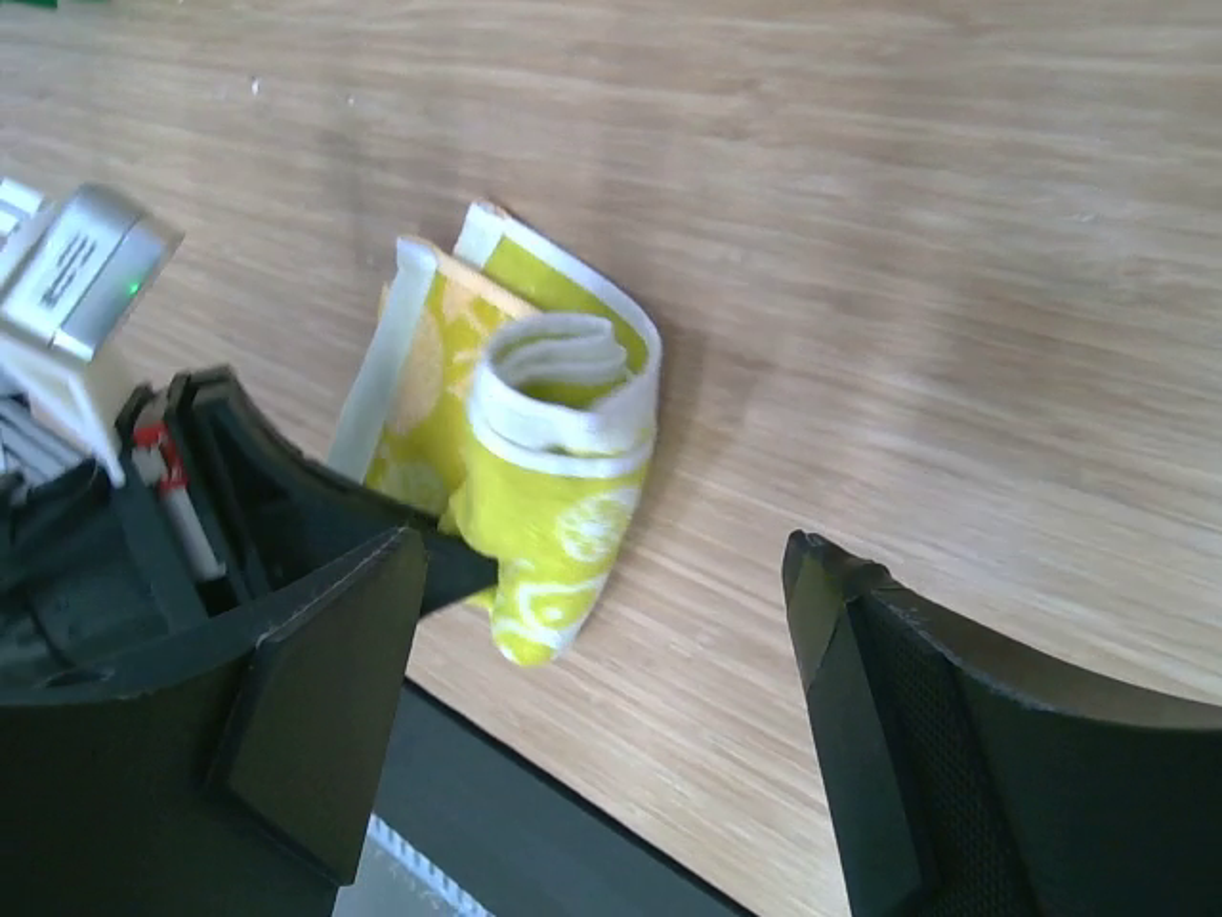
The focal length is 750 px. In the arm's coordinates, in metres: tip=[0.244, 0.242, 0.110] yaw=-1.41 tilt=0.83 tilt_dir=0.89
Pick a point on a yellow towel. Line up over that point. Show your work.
Yellow towel: at (516, 415)
Going straight down, the gripper lands at: (793, 443)
Offset right in the picture ≈ -0.057 m
Offset up in the picture ≈ 0.011 m
Picture right, in the arm's axes = (cos(yaw), sin(yaw)) = (cos(-1.41), sin(-1.41)) = (0.160, -0.987)
Picture up, in the arm's axes = (-sin(yaw), cos(yaw)) = (0.987, 0.160)
Move = offset right × picture right + offset up × picture up = -0.057 × (0.160, -0.987) + 0.011 × (0.987, 0.160) = (0.002, 0.058) m
Goal = tip + move = (0.244, 0.242) + (0.002, 0.058) = (0.246, 0.300) m
Length of the move = √(0.002² + 0.058²) = 0.058 m
Lined up before the move (within 0.02 m)? 0.058 ≥ 0.02, so no
